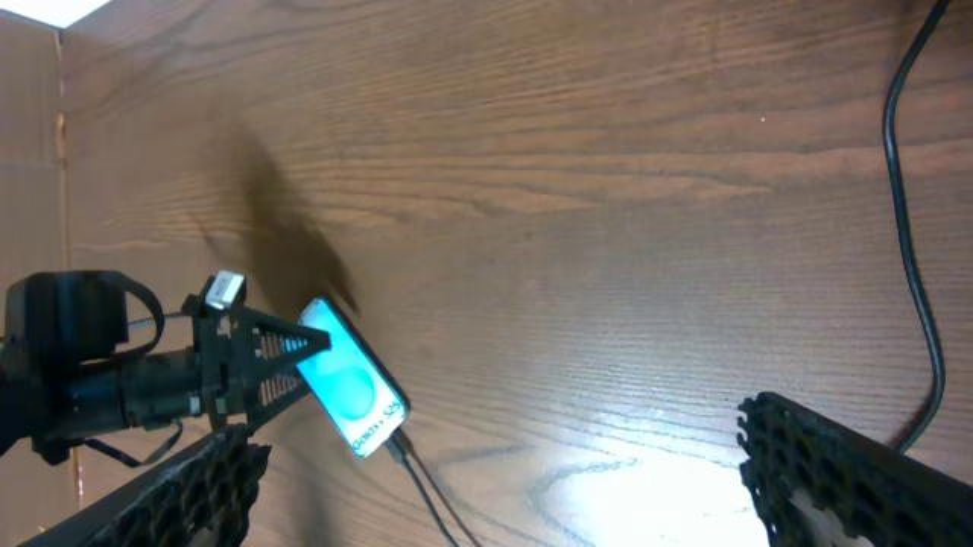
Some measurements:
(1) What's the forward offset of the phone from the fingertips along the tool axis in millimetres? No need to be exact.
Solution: 298mm.
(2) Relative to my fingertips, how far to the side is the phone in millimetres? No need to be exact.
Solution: 121mm to the left.
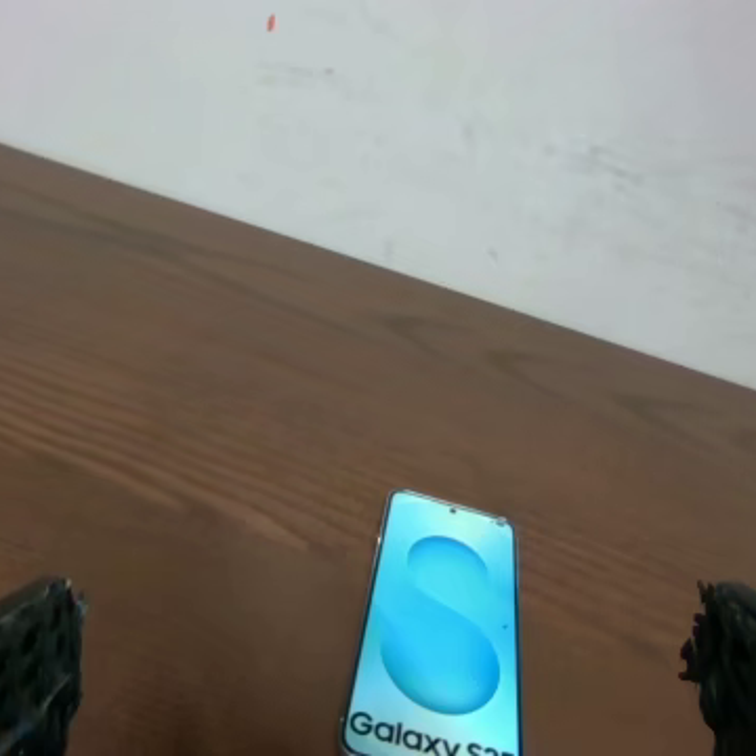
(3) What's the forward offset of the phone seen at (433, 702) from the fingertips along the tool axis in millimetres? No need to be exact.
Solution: 110mm.
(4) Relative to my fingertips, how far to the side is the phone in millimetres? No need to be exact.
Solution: 19mm to the right.
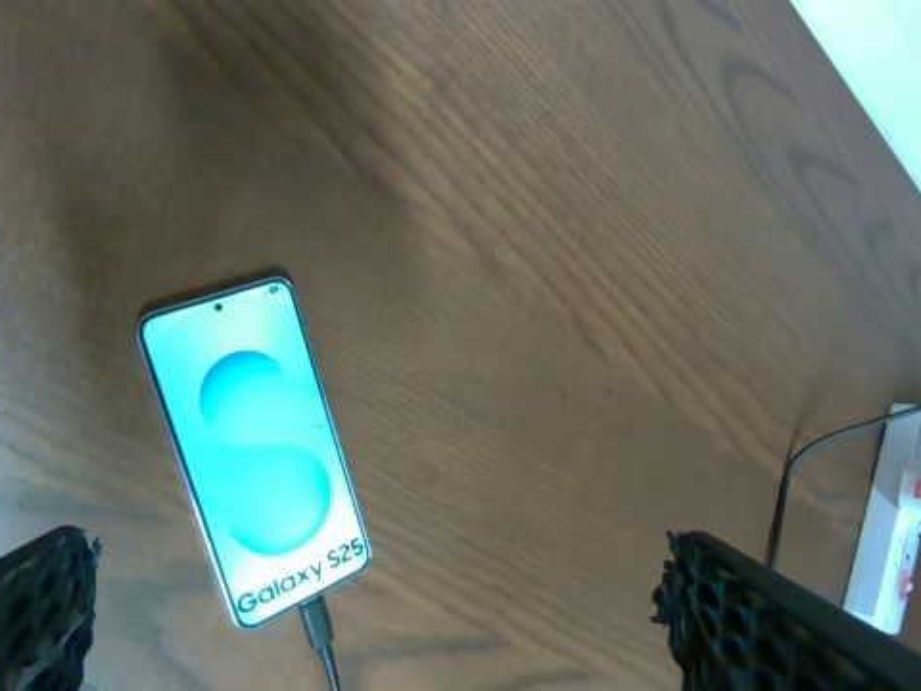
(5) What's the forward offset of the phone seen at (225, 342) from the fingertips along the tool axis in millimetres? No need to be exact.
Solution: 171mm.
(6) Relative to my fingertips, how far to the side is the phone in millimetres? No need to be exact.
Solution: 65mm to the left.
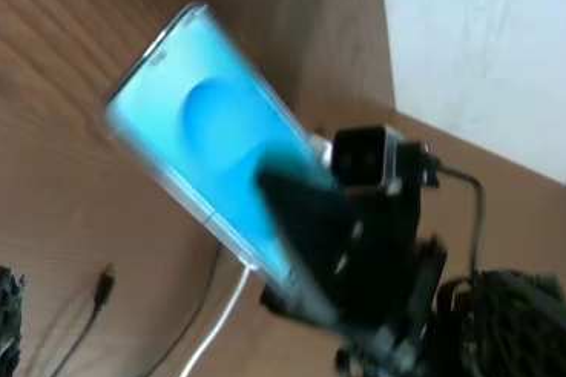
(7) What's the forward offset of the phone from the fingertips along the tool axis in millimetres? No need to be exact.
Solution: 125mm.
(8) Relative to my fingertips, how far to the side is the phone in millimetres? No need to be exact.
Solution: 19mm to the left.
